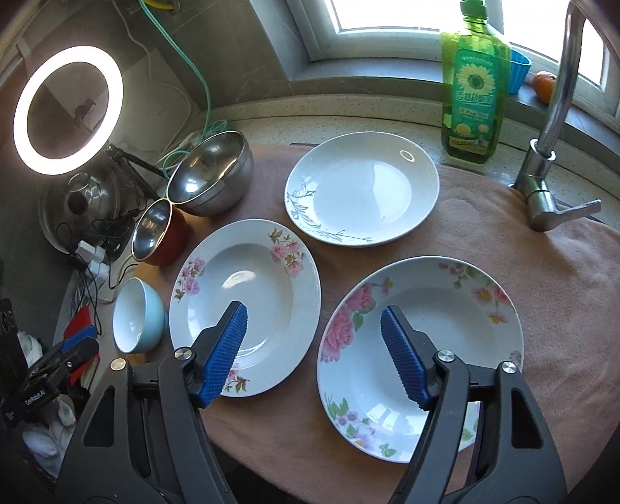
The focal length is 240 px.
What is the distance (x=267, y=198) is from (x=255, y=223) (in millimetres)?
64

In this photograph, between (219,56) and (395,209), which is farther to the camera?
(219,56)

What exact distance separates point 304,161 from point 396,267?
7.43 inches

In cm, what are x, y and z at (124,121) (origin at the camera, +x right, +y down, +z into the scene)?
(-48.0, -31.7, 40.9)

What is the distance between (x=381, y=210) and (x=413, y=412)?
0.212 m

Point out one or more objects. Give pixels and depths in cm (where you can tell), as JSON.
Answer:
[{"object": "faucet", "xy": [550, 116]}, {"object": "pot lid", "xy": [78, 202]}, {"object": "green soap bottle", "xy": [473, 89], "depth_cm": 18.9}, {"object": "ring light", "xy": [68, 109]}]

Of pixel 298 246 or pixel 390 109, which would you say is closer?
pixel 298 246

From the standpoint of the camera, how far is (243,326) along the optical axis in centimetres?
10.8

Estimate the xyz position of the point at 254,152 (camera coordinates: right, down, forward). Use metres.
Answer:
(-0.102, -0.166, 0.397)

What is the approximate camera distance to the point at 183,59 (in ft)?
1.353

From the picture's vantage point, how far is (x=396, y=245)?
0.775ft

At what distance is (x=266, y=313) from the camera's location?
0.796 ft

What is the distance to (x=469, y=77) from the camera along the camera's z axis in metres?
0.178

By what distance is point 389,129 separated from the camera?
14.65 inches

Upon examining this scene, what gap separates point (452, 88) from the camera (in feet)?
0.684

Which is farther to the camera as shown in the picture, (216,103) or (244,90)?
(216,103)

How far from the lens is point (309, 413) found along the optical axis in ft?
0.611

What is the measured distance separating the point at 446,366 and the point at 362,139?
29.9 centimetres
